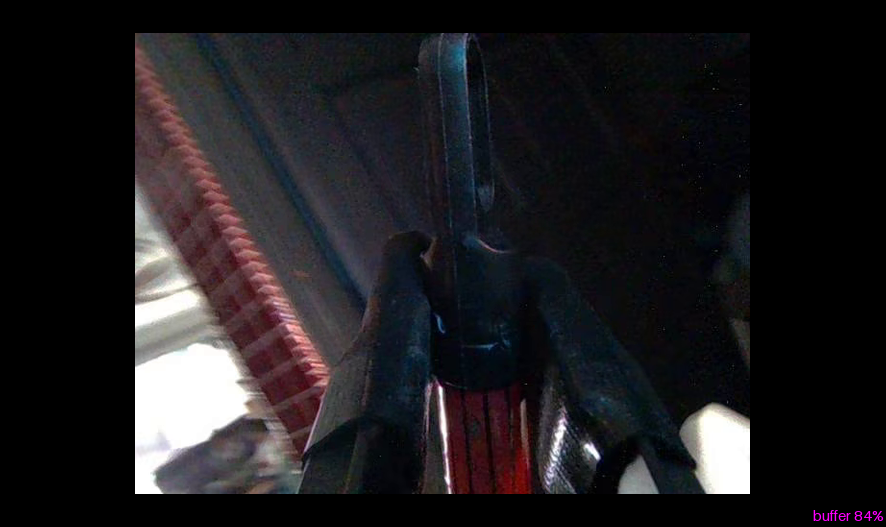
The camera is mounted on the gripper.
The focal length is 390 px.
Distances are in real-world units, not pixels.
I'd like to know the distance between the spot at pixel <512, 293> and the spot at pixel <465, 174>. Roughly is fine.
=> 2 centimetres
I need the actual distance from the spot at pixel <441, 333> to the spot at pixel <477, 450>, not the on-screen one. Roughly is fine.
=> About 3 centimetres.
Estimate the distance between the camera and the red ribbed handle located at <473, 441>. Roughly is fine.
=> Looks like 8 centimetres.
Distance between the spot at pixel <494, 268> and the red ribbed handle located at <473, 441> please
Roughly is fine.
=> Estimated: 4 centimetres.
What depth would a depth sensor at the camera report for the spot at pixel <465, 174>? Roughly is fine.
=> The camera is 7 centimetres from the spot at pixel <465, 174>.
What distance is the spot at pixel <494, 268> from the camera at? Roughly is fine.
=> About 7 centimetres.
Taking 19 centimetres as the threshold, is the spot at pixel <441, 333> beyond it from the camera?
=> no
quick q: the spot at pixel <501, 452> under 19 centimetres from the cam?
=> yes
